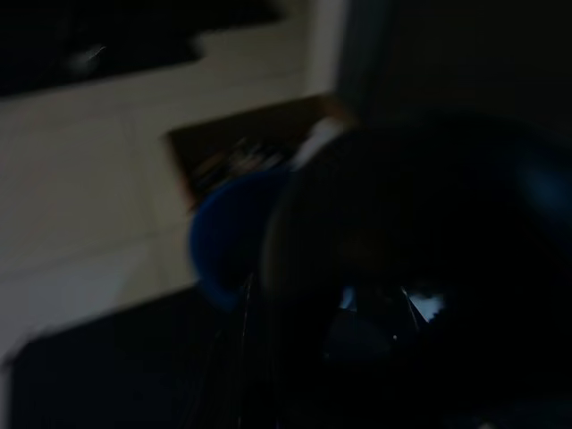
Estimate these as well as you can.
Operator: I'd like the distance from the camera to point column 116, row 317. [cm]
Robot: Around 76 cm.
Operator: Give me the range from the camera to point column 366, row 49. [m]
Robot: Around 0.88 m.
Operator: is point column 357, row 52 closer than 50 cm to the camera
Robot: No.
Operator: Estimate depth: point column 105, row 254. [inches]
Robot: Around 34 in.
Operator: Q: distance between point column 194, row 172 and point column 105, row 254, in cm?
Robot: Around 29 cm.
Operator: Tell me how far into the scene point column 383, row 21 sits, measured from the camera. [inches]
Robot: Around 33 in.
